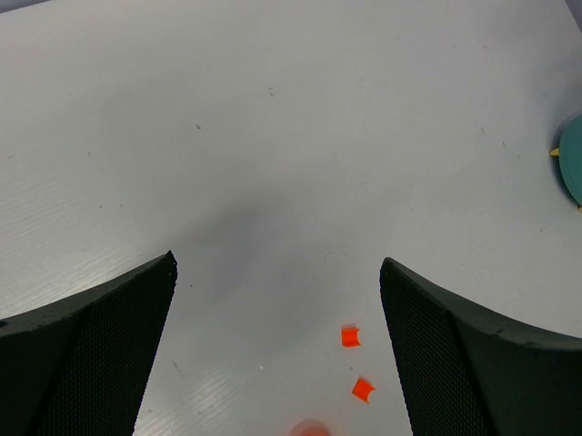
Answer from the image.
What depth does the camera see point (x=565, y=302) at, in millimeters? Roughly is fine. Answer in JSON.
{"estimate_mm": 457}
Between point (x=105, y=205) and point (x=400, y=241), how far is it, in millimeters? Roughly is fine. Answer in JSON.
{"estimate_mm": 287}
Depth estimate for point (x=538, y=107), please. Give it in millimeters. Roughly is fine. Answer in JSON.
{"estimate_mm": 487}
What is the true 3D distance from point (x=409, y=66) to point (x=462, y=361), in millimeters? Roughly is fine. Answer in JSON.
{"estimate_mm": 414}
